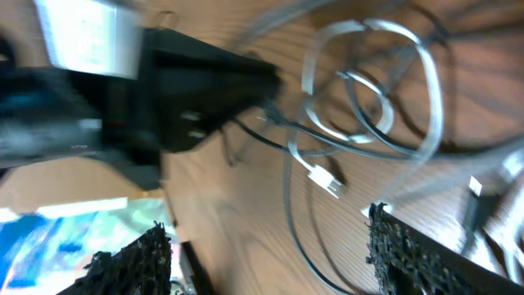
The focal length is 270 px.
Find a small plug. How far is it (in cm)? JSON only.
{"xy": [321, 176], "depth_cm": 22.6}
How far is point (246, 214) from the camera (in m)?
0.36
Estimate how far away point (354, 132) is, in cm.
20.4
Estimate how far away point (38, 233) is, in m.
0.79
